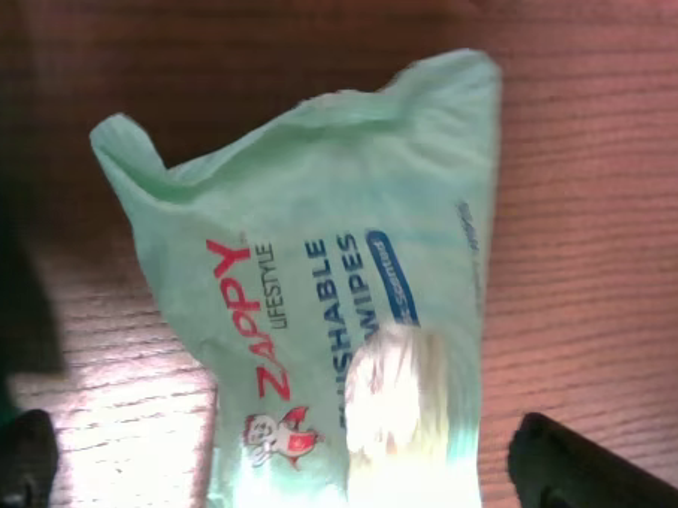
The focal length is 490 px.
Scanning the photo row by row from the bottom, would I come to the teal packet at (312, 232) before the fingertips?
no

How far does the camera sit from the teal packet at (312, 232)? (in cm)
about 8.2cm

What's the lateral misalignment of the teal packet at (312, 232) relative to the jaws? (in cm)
right by 0.6cm

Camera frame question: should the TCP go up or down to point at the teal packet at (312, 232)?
up

